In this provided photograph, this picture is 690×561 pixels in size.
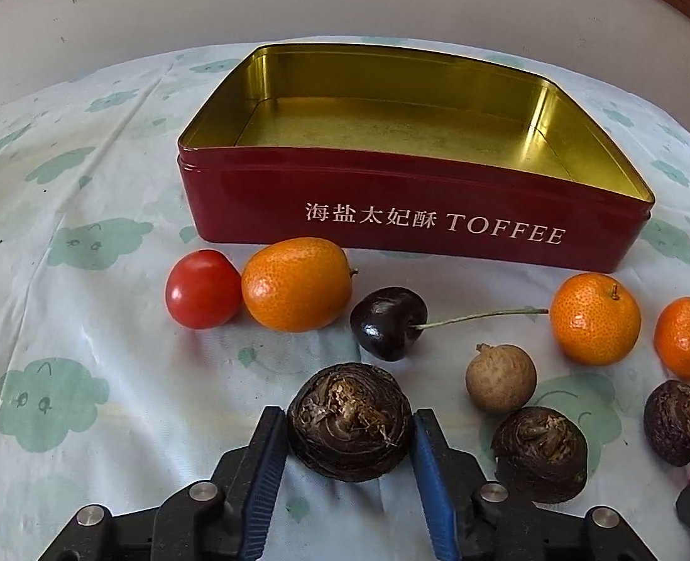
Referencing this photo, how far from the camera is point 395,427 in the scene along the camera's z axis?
104 mm

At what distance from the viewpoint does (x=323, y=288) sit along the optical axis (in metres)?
0.131

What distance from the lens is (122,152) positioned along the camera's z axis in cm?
24.4

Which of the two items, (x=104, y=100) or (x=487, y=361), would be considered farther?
(x=104, y=100)

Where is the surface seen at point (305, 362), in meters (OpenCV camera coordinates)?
(-0.015, 0.030, 0.141)

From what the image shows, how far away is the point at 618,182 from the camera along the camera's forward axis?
18.3 centimetres

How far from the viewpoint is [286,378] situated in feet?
0.445

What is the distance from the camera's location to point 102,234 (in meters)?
0.184

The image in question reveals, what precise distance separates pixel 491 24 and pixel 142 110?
0.552 meters

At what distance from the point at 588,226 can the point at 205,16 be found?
1.987ft

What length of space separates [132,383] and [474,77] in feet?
0.975

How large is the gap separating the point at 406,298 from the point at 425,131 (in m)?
0.177

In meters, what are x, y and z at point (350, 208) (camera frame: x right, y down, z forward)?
(0.002, -0.031, 0.163)

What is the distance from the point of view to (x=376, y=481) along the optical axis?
11.2 cm

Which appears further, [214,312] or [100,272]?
[100,272]

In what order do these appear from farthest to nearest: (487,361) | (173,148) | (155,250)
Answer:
(173,148)
(155,250)
(487,361)

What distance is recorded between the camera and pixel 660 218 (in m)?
0.227

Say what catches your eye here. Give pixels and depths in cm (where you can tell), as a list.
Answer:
- dark water chestnut [350, 429]
- dark cherry [387, 323]: 13.0 cm
- longan [499, 378]: 11.6 cm
- open red toffee tin [408, 205]: 16.0 cm
